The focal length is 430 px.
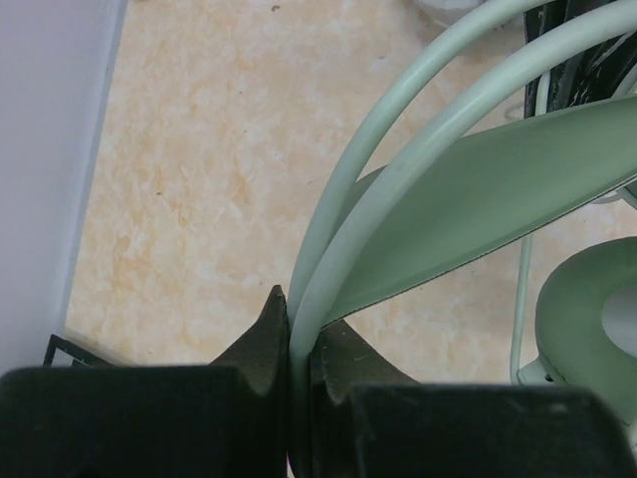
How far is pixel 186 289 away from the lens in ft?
1.770

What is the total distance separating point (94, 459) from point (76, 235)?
0.680 meters

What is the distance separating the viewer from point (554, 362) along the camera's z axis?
0.193m

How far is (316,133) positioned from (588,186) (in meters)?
0.408

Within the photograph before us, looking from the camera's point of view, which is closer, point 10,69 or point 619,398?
point 619,398

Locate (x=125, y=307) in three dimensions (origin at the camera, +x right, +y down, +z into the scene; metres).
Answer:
(-0.261, 0.092, 0.571)

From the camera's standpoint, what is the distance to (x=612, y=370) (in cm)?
18.0

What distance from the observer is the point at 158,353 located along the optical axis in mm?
546

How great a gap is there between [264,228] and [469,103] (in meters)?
0.431

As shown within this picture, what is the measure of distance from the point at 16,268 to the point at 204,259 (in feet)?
0.878

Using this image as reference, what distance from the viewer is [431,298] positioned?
436 millimetres

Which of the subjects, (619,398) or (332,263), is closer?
(332,263)

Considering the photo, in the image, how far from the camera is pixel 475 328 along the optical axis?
419 millimetres

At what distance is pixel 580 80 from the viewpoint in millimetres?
171

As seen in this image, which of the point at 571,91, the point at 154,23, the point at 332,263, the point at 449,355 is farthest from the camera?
the point at 154,23

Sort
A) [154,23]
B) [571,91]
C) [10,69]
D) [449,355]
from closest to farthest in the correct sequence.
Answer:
[571,91] < [449,355] < [10,69] < [154,23]

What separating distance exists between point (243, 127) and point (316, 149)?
10.4 centimetres

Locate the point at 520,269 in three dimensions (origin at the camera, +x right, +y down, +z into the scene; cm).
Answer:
(18.8, 2.8, 40.7)

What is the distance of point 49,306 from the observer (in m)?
0.616

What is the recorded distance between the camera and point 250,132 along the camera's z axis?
52.6cm

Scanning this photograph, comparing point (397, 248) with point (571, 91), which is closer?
point (397, 248)

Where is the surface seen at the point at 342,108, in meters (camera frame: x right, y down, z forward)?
(0.027, -0.148, 0.486)

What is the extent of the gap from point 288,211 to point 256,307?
118mm
